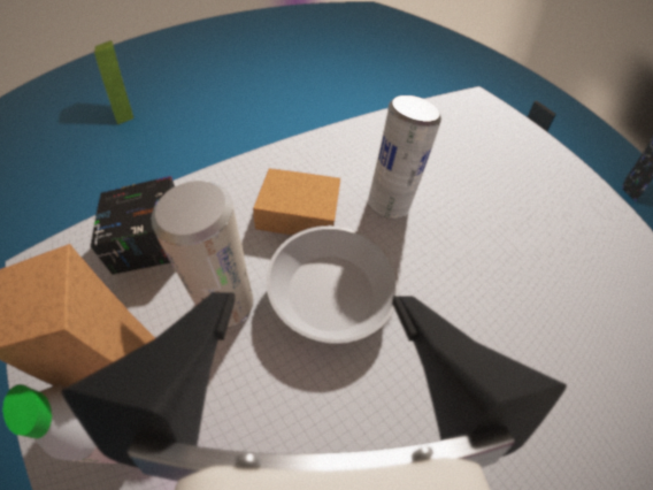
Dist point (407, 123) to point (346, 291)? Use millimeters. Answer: approximately 164 millimeters
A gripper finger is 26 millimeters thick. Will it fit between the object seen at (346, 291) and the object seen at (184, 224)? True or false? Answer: false
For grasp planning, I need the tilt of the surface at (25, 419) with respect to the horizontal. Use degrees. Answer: approximately 0 deg
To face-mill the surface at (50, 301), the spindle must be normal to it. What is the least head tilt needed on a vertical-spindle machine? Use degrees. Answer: approximately 0 deg
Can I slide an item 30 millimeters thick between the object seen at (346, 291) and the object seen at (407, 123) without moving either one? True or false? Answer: true
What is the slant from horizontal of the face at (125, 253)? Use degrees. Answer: approximately 90 deg
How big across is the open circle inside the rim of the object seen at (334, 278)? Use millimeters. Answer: approximately 112 millimeters
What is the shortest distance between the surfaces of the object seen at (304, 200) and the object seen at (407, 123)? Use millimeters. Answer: approximately 36 millimeters
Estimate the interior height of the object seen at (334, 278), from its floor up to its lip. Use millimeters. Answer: approximately 25 millimeters
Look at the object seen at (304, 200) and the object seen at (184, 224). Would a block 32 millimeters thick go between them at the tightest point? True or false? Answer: true
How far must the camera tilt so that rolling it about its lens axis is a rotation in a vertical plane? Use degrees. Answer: approximately 53 deg
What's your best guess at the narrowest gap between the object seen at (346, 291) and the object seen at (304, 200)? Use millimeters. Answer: approximately 5 millimeters
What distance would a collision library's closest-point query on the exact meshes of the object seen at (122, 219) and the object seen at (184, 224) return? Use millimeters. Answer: approximately 42 millimeters
